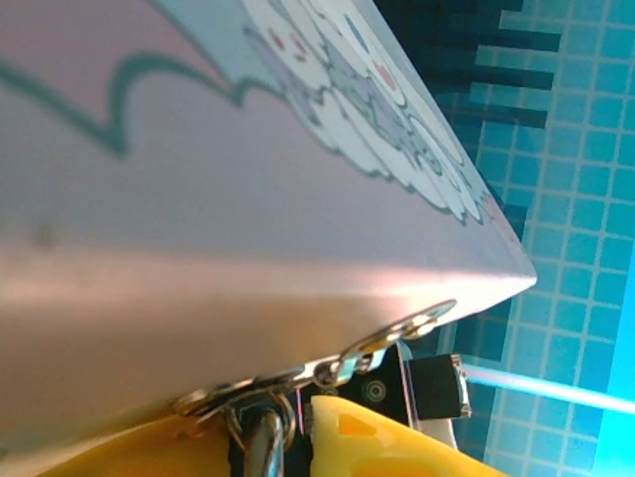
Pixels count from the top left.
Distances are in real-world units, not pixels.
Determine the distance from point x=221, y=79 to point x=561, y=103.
Roughly 657 mm
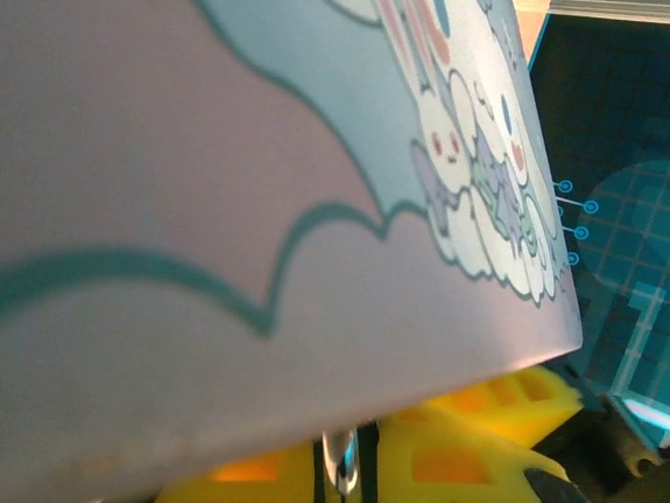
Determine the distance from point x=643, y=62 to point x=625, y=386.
Roughly 423 mm
